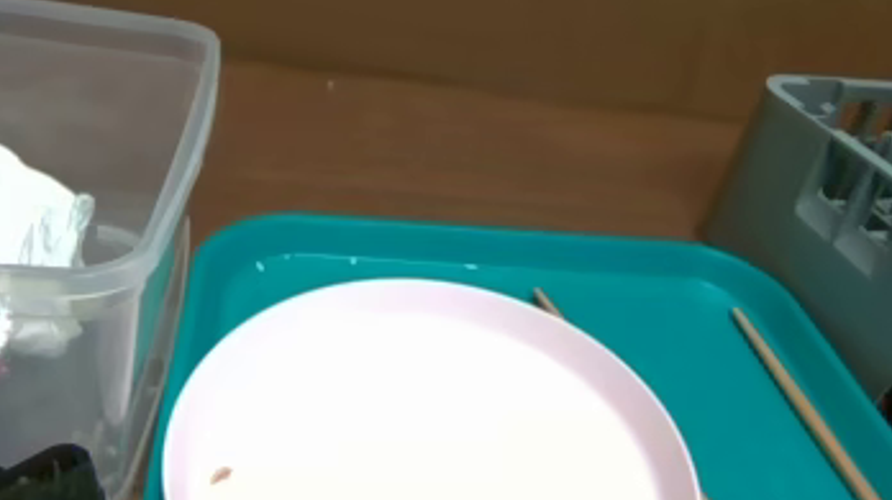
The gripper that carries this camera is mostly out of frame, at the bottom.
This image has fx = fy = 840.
distance from fingertips to the teal tray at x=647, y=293 (centimeters): 35.4
